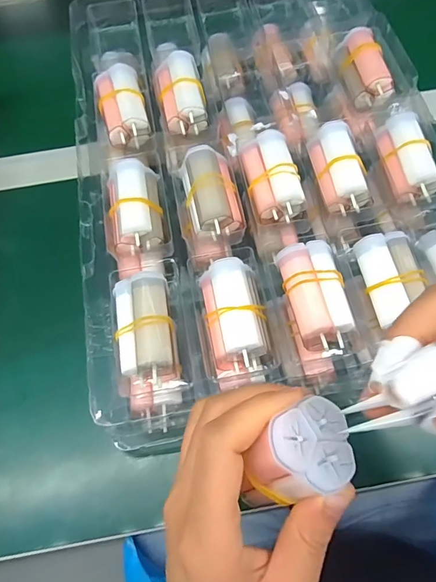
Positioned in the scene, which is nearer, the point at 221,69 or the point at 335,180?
the point at 335,180

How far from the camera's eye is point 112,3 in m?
0.393

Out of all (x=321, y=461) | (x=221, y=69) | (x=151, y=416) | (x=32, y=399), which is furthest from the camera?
(x=221, y=69)

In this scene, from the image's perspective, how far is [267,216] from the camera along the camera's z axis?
0.293 meters

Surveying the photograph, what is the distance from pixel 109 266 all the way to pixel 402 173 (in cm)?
22.6

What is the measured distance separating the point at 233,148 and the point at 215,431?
22.0 cm

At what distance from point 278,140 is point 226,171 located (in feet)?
0.144

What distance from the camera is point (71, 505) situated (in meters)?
0.269

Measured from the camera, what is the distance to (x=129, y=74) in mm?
332

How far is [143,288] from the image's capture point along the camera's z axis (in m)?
0.252

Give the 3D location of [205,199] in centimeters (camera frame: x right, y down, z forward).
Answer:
(-0.9, -6.2, 27.9)

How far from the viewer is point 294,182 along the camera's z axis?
284 millimetres

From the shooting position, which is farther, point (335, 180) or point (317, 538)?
point (335, 180)

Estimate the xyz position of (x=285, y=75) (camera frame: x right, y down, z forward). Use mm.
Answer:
(66, -208, 393)

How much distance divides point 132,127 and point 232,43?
0.563 feet

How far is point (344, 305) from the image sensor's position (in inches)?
9.90

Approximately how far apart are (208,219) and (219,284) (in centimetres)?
5.0

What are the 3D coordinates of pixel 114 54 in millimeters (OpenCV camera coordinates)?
(-100, -230, 394)

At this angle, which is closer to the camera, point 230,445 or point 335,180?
point 230,445

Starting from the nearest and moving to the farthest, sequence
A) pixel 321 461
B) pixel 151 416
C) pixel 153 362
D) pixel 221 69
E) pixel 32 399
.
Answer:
pixel 321 461 < pixel 153 362 < pixel 151 416 < pixel 32 399 < pixel 221 69

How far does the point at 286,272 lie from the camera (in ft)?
0.862

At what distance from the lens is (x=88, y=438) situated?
292mm
